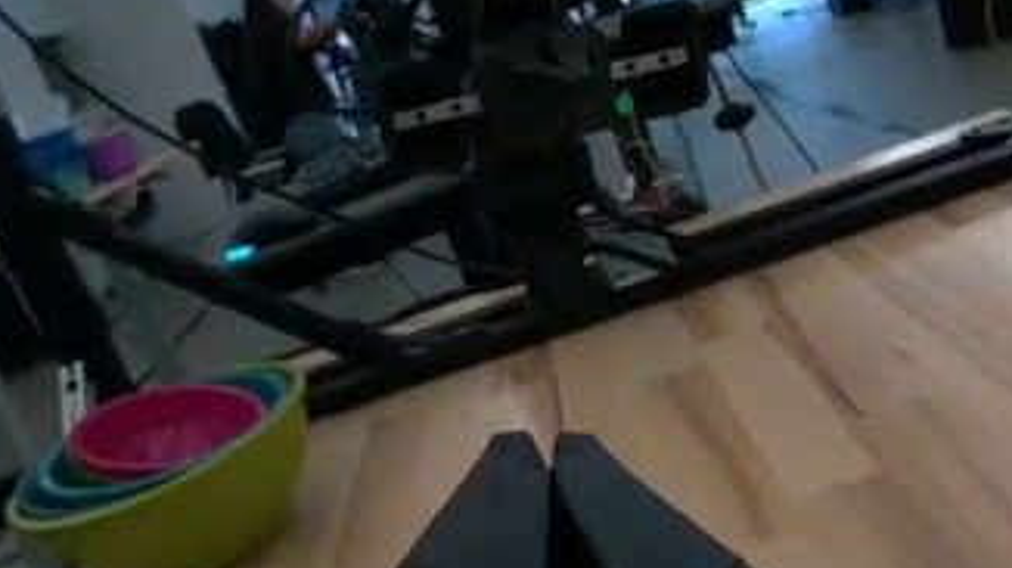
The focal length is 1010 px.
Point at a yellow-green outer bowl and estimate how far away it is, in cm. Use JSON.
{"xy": [187, 519], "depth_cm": 53.6}
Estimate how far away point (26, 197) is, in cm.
72.7
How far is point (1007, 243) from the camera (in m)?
0.61
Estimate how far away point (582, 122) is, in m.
0.56
